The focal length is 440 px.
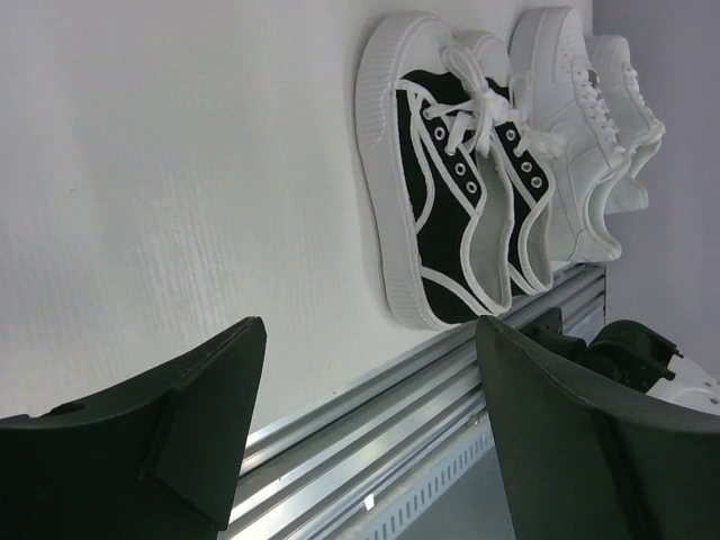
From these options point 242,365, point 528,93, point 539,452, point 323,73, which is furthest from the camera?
point 528,93

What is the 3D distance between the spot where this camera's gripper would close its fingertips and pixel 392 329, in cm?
23.3

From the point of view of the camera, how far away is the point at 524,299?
576mm

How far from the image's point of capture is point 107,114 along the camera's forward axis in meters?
0.21

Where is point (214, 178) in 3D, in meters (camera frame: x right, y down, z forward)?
(-0.088, -0.054, 0.255)

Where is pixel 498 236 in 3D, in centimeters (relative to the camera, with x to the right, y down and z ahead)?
(10.6, -2.7, 34.9)

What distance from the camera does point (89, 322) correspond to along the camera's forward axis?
216mm

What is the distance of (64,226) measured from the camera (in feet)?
0.67

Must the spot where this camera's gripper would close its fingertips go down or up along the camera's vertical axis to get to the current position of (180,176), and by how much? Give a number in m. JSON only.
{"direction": "up", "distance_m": 0.071}

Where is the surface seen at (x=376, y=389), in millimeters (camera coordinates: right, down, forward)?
(9, 102, 378)

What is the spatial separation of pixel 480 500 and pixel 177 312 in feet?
1.45

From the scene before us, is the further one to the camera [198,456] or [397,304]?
[397,304]

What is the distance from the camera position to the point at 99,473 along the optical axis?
0.06m

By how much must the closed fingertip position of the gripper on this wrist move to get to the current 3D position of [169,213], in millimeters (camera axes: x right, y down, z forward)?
(-108, -51, 90)

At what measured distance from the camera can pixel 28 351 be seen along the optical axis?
0.20 m

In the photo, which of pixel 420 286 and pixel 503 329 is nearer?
pixel 503 329

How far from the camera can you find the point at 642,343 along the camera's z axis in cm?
46.2

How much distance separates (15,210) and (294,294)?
0.522 ft

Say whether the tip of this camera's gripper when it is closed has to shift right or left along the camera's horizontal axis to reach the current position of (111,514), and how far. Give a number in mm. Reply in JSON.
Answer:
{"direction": "left", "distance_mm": 40}

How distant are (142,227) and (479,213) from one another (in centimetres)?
21.6

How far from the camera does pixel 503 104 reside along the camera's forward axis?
32.4 cm

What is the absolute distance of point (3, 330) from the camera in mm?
193

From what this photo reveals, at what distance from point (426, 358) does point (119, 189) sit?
0.990 feet

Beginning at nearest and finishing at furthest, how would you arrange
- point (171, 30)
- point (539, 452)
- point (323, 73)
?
1. point (539, 452)
2. point (171, 30)
3. point (323, 73)

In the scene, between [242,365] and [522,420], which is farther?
[242,365]

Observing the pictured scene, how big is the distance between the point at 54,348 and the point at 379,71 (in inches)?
10.14

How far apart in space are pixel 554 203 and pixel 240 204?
0.33m
